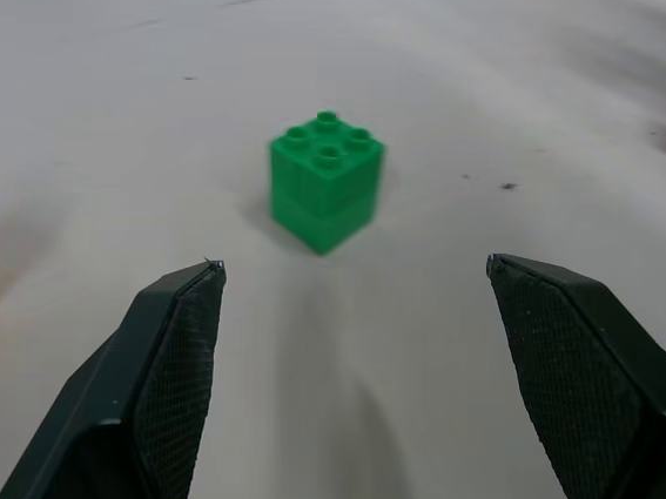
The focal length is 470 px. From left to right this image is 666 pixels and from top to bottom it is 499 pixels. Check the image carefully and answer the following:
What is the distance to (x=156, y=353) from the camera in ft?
0.208

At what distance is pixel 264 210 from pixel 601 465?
155 mm

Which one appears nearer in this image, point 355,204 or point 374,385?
point 374,385

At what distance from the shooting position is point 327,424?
0.430ft

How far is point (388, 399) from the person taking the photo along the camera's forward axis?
137mm

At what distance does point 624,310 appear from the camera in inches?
2.81

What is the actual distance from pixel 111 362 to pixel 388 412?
0.091m

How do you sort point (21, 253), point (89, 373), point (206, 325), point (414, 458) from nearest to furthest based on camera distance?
1. point (89, 373)
2. point (206, 325)
3. point (414, 458)
4. point (21, 253)

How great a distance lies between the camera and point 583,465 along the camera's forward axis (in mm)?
69

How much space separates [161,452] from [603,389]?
0.062 m

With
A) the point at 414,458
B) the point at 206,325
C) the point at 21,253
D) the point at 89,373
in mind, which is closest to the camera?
the point at 89,373

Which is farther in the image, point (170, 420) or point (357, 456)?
point (357, 456)

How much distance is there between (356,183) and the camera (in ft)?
0.558

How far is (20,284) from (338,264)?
11.5 centimetres

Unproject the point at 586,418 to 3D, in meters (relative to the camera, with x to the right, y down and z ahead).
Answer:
(0.037, 0.025, 0.068)

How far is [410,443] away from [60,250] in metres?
0.142

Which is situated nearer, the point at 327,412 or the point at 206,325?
the point at 206,325

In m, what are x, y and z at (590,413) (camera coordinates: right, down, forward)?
(0.037, 0.024, 0.067)

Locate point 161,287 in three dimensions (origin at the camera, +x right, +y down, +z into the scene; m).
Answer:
(-0.030, 0.006, 0.079)

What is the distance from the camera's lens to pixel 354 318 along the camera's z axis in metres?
0.160

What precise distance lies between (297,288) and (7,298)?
0.101 meters

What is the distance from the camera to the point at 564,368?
7.4cm

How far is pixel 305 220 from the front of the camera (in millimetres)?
175
